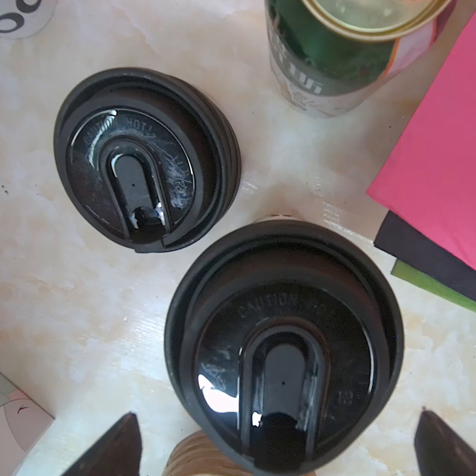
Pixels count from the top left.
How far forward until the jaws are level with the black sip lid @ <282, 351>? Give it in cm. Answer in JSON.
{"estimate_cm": 1.9}
